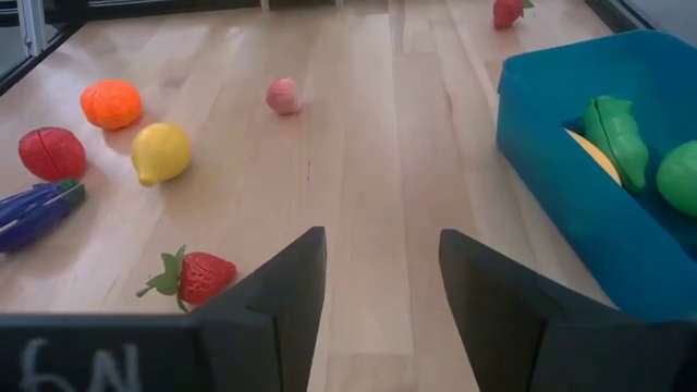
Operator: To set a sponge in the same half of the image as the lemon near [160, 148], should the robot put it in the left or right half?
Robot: left
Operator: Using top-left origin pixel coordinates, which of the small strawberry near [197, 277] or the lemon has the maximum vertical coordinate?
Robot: the small strawberry
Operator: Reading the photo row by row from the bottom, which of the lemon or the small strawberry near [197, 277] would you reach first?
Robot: the small strawberry
